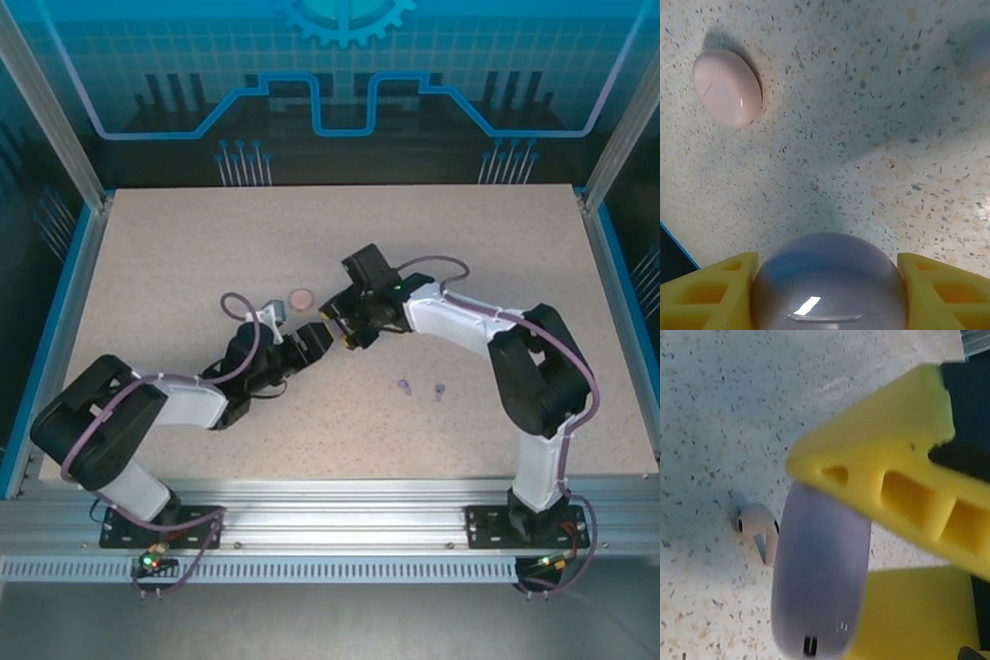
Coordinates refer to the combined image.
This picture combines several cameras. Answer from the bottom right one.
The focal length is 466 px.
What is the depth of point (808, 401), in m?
0.283
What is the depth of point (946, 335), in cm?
63.3
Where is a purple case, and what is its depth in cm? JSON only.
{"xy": [820, 570], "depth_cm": 9.6}
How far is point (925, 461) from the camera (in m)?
0.081
